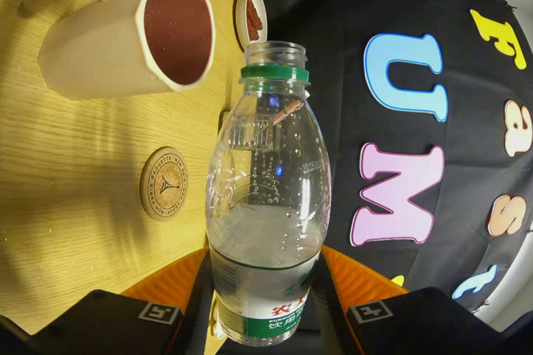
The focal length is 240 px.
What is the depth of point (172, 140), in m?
0.266
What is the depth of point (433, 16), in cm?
60.5
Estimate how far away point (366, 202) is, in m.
0.642
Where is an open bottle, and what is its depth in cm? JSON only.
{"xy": [267, 190], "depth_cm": 9.4}
